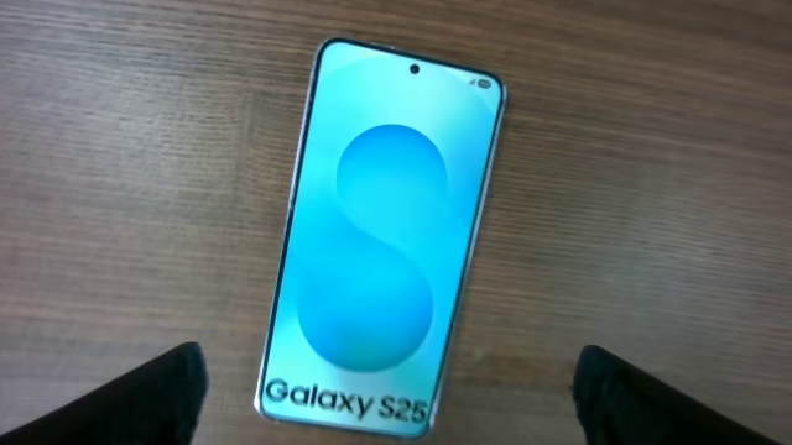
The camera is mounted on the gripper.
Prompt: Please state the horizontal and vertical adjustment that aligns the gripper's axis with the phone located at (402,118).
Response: Right: 0.003 m; up: 0.042 m

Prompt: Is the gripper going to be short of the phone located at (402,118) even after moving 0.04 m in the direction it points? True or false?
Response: True

